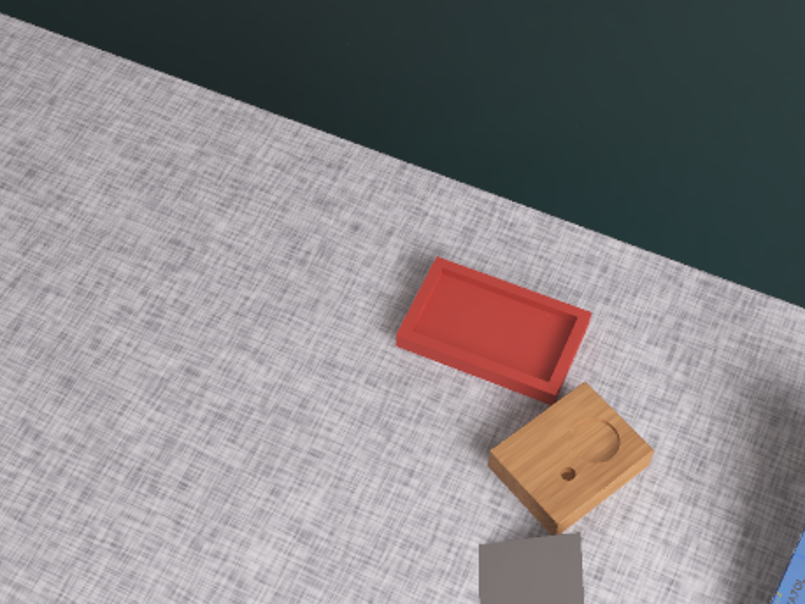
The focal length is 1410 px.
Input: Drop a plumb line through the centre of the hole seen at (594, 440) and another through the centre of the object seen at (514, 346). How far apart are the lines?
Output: 13.0 cm
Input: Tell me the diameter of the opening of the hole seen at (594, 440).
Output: 3.8 cm
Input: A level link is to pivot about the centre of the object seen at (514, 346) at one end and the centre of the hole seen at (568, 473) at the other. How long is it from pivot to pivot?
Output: 14.6 cm
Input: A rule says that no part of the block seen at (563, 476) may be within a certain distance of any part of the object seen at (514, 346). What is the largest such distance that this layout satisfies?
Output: 0.7 cm
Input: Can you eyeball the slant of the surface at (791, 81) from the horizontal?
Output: 90 degrees
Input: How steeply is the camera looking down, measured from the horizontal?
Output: 57 degrees
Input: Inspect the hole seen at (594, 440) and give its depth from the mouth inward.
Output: 0.5 cm
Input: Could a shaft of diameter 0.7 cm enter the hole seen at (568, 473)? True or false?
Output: True
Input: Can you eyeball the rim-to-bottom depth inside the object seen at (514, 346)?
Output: 0.9 cm
